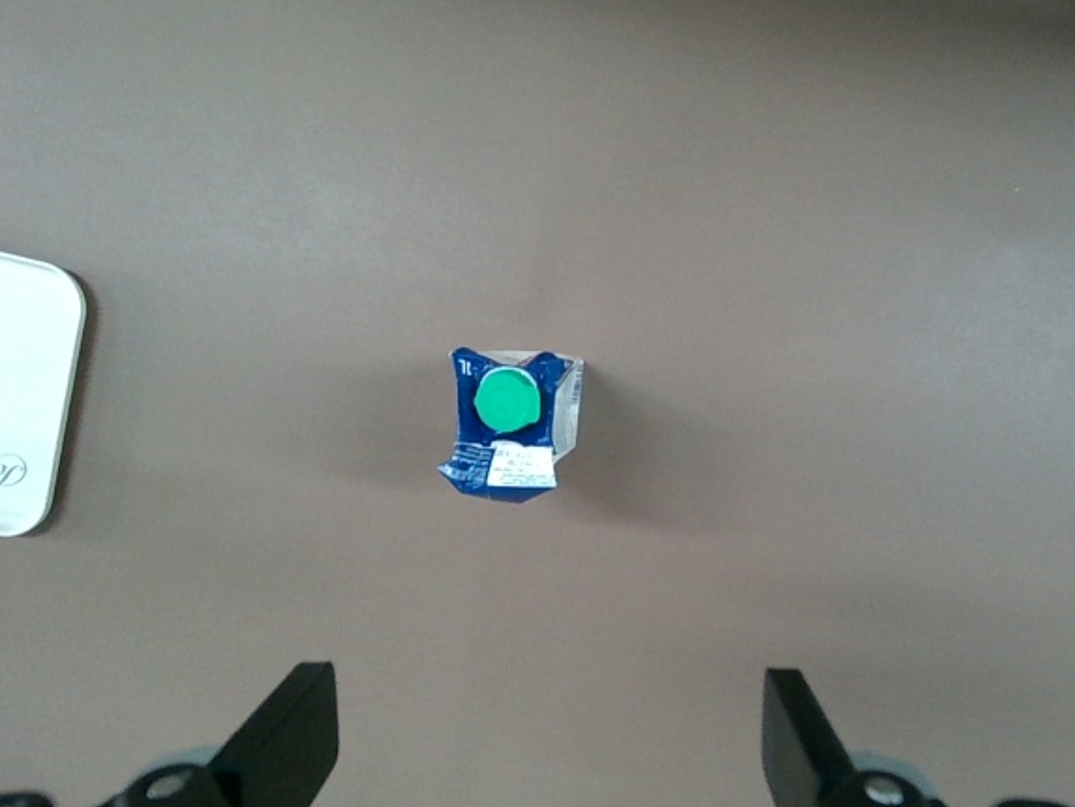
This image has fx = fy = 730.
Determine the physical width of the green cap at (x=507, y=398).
3.4 centimetres
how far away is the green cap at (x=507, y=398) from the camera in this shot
37.7 centimetres
